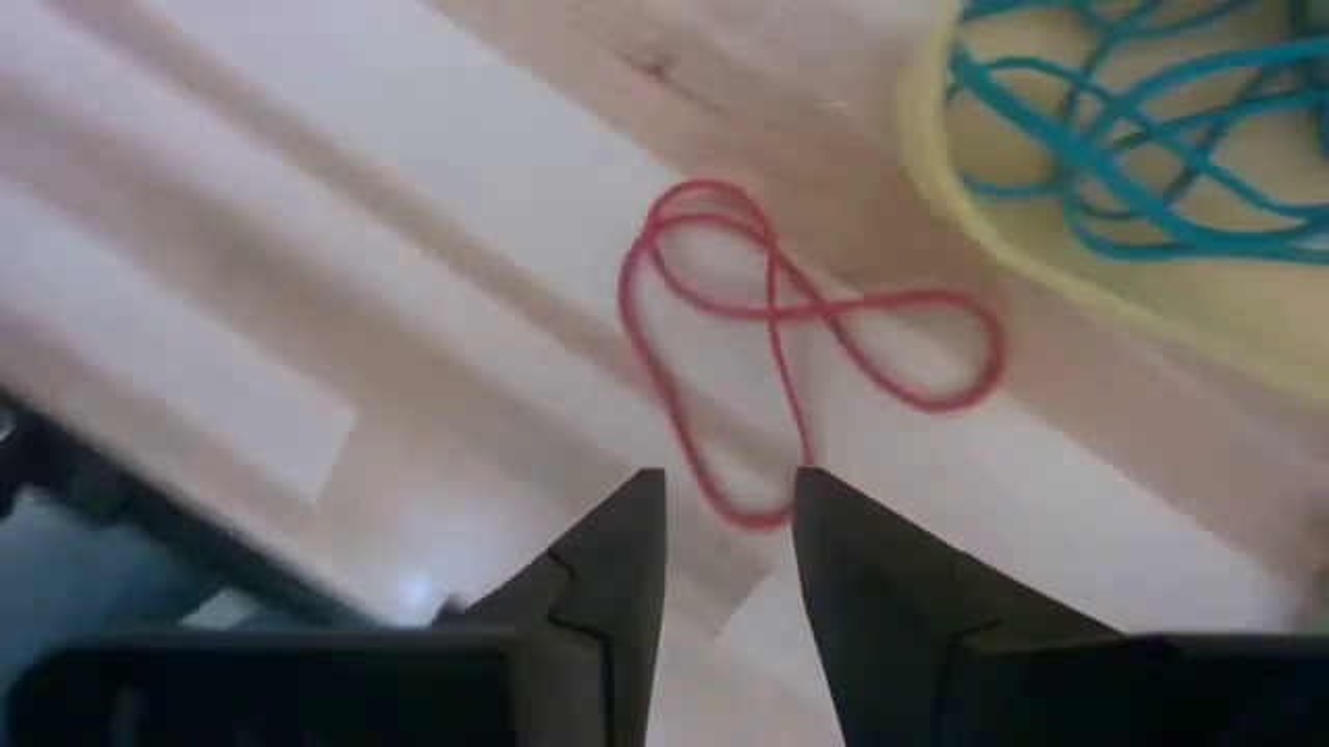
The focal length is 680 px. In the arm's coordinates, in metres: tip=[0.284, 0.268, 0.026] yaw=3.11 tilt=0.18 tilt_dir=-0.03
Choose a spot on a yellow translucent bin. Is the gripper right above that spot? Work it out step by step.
Yellow translucent bin: at (1238, 308)
Going straight down, the gripper lands at: (748, 402)
Offset right in the picture ≈ 0.088 m
Offset up in the picture ≈ 0.025 m
Picture right, in the arm's axes = (cos(yaw), sin(yaw)) = (cos(3.11), sin(3.11)) = (-1.000, 0.032)
Picture up, in the arm's axes = (-sin(yaw), cos(yaw)) = (-0.032, -1.000)
Move = offset right × picture right + offset up × picture up = 0.088 × (-1.000, 0.032) + 0.025 × (-0.032, -1.000) = (-0.089, -0.022) m
Target = tip + move = (0.284, 0.268) + (-0.089, -0.022) = (0.195, 0.246) m
Distance to move = √((-0.089)² + (-0.022)²) = 0.092 m
Lined up (within 0.02 m)? 0.092 ≥ 0.02, so no
